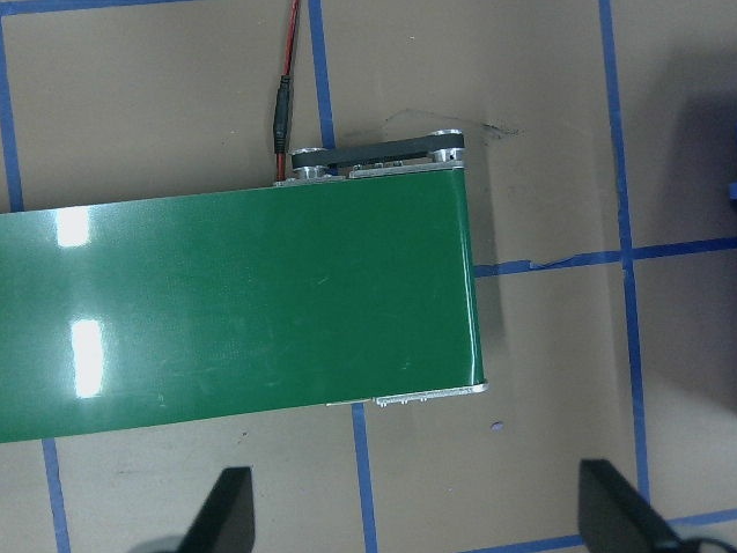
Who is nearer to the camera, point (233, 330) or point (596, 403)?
point (233, 330)
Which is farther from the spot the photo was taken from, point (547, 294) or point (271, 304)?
point (547, 294)
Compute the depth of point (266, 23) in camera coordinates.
roughly 41.3 cm
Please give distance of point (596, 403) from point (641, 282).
roughly 10.8 cm
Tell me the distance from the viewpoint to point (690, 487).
roughly 45.6 cm
